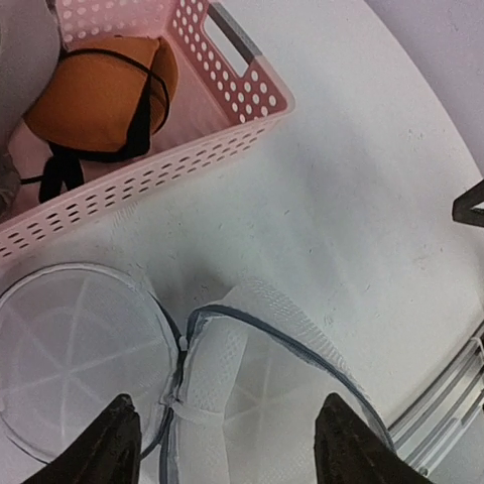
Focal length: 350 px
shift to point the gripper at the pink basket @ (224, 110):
7 millimeters left, 60 millimeters up.
